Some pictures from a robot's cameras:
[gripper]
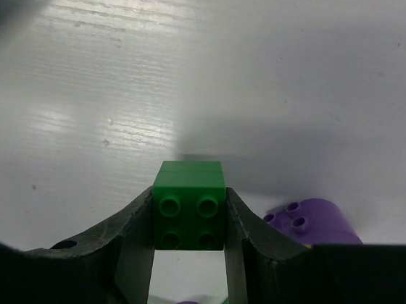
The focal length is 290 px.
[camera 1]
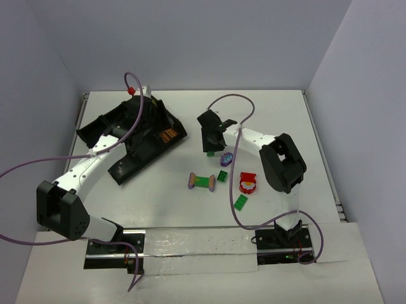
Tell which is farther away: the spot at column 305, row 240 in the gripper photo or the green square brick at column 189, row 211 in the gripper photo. the spot at column 305, row 240 in the gripper photo
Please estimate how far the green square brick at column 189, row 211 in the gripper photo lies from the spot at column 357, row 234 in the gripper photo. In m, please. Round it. ~0.12 m
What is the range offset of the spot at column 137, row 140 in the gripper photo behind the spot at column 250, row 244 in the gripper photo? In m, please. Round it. ~0.10 m
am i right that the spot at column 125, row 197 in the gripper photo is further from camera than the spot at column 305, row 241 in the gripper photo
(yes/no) yes
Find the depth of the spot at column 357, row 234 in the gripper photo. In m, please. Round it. ~0.18 m
